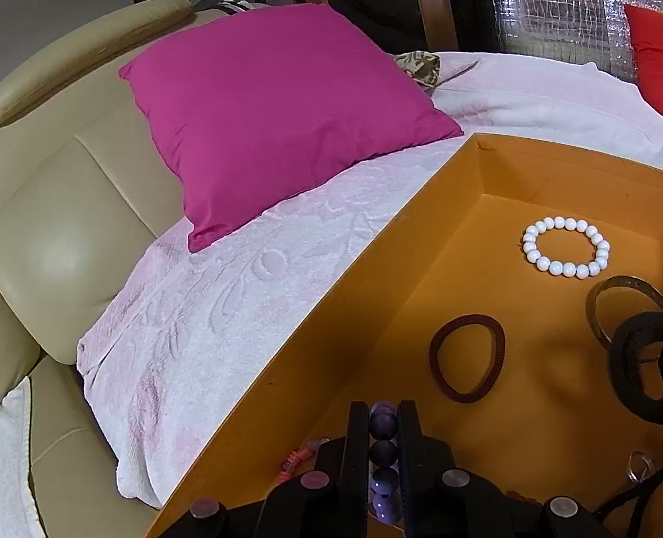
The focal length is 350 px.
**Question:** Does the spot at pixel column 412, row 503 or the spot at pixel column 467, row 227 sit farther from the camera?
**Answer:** spot at pixel column 467, row 227

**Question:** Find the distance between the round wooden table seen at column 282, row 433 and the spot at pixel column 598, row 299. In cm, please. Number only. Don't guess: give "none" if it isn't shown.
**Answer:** none

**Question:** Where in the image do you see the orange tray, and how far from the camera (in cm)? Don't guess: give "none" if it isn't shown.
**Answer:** column 520, row 162, 25 centimeters

